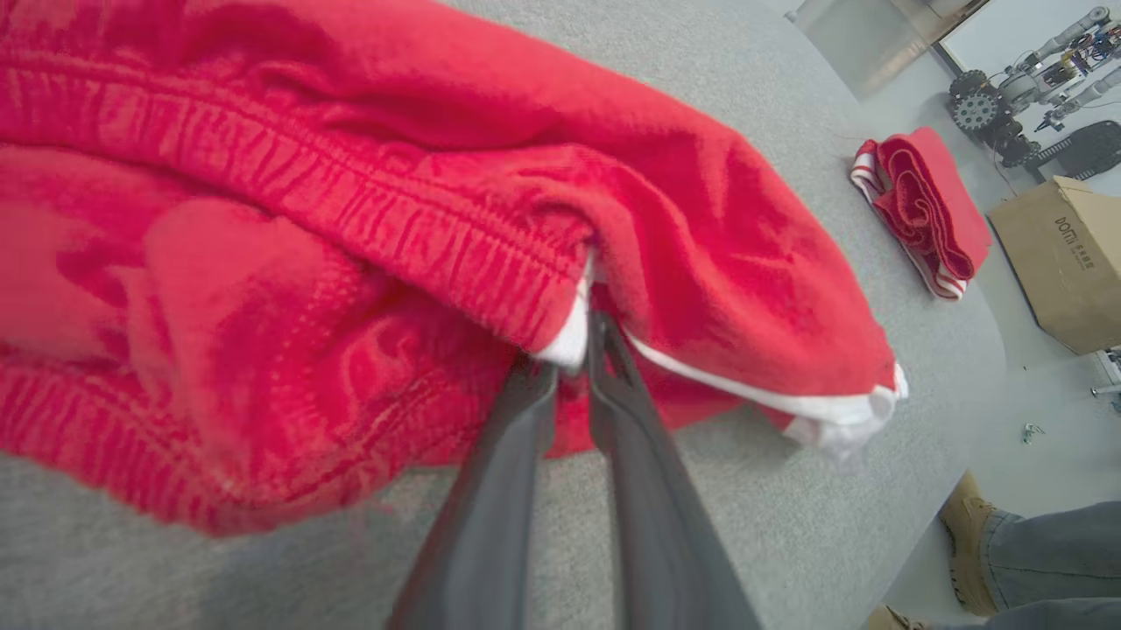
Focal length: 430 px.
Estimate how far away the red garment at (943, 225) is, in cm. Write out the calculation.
True size ≈ 10.9 cm
Opposite edges: (884, 142), (976, 272)
Size in pixels = √((976 − 884)² + (272 − 142)²) = 159 px
Distance from the camera = focal length × true size / size in pixels = 430 × 10.9 / 159 = 29.5 cm
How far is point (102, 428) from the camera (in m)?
0.08
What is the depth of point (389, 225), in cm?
8.6
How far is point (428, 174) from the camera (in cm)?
9.0
